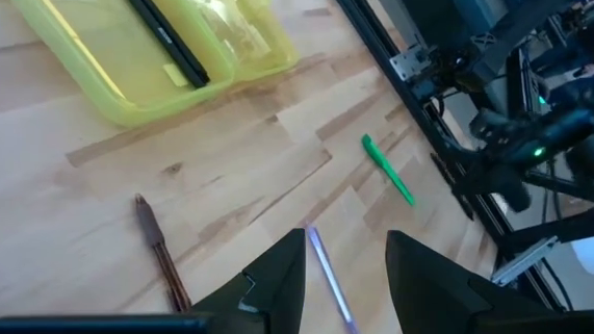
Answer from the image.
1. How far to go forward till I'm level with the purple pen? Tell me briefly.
The purple pen is 21.8 cm ahead.
